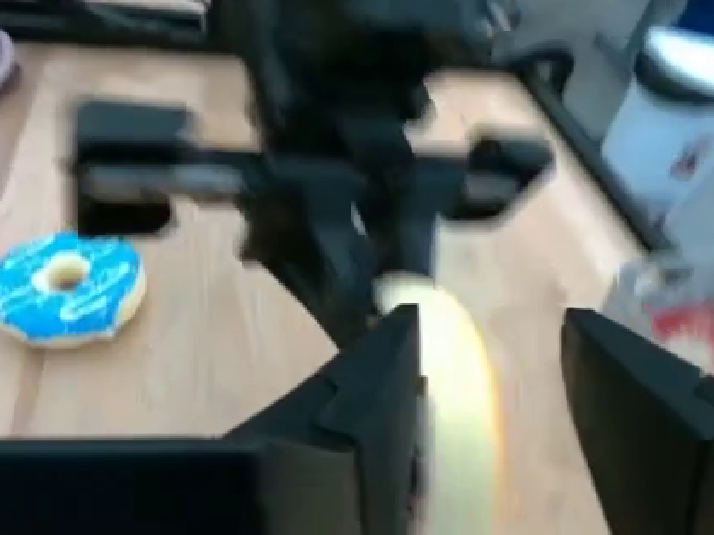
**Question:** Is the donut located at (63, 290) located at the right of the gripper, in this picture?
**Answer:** no

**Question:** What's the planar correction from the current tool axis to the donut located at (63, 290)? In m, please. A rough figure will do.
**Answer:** 0.23 meters to the left, 0.09 meters down

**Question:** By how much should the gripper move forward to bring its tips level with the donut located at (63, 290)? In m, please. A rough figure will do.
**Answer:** 0.20 meters

